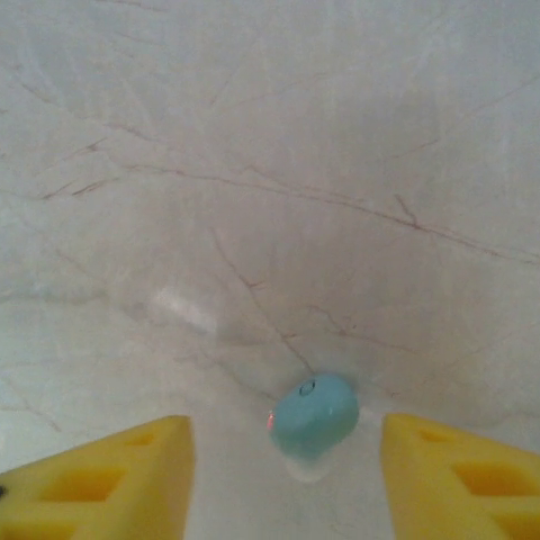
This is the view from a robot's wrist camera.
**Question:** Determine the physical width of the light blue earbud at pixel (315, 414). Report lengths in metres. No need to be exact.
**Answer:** 0.02 metres

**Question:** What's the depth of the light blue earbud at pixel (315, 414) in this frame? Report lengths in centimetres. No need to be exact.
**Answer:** 10 centimetres

